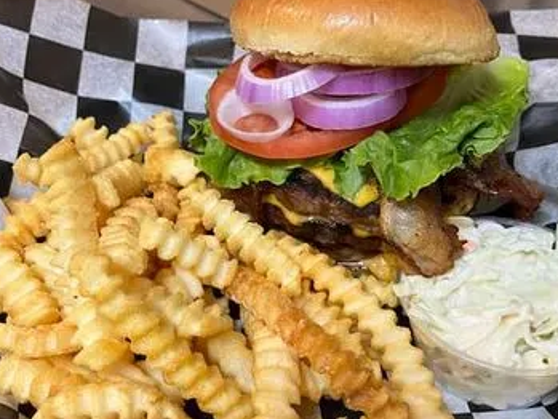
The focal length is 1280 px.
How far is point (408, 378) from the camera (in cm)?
45.9
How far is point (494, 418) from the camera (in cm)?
49.5
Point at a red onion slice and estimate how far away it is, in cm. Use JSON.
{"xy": [374, 80], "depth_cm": 52.0}
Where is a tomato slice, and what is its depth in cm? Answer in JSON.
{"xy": [314, 138], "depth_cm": 52.9}
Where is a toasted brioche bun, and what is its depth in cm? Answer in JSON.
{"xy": [362, 18], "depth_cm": 49.6}
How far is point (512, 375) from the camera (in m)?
0.480
